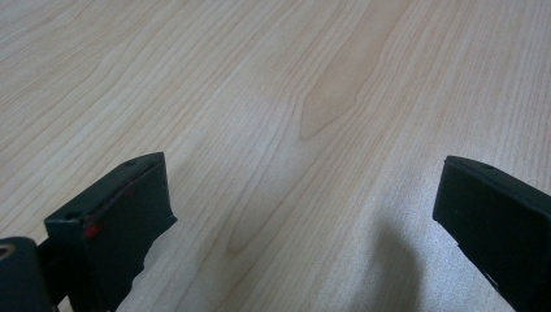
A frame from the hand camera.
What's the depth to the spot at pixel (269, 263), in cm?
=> 10.6
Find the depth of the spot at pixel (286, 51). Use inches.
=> 6.4
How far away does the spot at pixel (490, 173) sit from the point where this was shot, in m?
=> 0.077
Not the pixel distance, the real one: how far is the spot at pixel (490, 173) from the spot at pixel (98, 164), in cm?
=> 15.2
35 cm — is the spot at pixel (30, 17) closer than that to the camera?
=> Yes
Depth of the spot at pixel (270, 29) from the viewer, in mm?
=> 171
